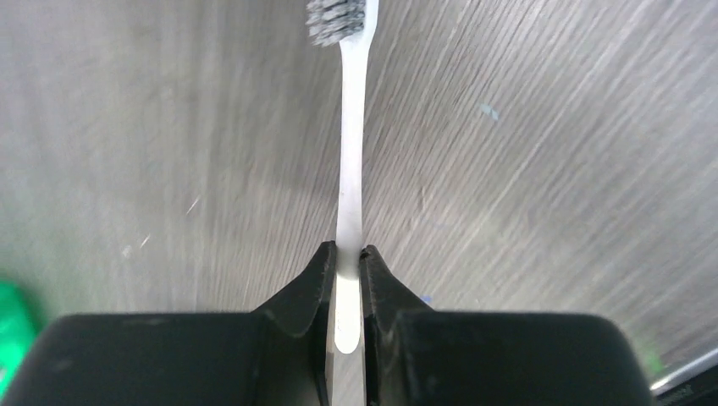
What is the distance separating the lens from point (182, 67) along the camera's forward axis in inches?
5.75

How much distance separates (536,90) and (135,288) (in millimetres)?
255

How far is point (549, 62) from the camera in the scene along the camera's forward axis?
128mm

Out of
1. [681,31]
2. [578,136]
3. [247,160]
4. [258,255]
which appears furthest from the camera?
[258,255]

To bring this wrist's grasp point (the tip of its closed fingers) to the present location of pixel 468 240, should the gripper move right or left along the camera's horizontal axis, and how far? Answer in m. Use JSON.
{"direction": "right", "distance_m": 0.059}

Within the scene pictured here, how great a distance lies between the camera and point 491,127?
0.145 meters

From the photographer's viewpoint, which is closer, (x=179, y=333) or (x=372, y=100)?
(x=179, y=333)

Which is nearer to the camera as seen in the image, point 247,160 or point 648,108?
point 648,108

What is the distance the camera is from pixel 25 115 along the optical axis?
16.9 centimetres

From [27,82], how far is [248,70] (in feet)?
0.338

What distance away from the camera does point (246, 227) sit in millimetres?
194

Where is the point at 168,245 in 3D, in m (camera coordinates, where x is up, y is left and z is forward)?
(-0.022, 0.108, 0.211)

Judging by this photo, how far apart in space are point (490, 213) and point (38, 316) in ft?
1.068

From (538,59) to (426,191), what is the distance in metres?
0.067

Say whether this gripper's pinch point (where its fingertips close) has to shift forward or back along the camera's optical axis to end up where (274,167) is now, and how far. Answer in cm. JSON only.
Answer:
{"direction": "forward", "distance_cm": 2.0}

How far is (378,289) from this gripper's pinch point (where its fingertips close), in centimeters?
5.5

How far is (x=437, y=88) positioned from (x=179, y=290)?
20.0cm

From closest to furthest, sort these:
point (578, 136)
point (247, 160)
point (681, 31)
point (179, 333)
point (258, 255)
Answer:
point (179, 333), point (681, 31), point (578, 136), point (247, 160), point (258, 255)

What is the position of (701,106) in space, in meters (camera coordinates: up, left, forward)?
(0.037, -0.125, 0.130)

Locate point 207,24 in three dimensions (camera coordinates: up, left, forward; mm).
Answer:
(68, 55, 135)

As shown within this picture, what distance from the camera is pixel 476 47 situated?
0.128 m

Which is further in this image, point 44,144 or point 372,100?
point 44,144

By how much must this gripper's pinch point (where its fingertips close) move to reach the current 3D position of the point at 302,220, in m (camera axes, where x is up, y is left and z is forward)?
(0.012, 0.023, 0.037)

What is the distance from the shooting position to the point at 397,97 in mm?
143

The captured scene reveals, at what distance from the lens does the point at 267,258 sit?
0.206 meters

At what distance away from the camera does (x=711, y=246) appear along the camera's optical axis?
6.50 inches

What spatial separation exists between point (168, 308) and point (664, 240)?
0.287 m
